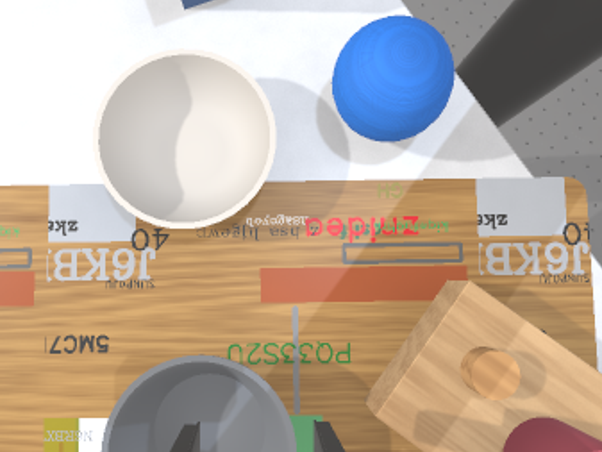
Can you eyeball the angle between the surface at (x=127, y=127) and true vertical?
39 degrees.
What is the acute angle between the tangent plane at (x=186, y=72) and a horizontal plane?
59 degrees.
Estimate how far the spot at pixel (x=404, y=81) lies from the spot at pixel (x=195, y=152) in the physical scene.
111 mm.
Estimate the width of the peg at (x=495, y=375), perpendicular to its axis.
21 mm.
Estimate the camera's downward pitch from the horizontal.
82 degrees.
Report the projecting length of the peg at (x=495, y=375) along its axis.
12 mm.
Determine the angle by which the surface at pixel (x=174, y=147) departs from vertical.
90 degrees.
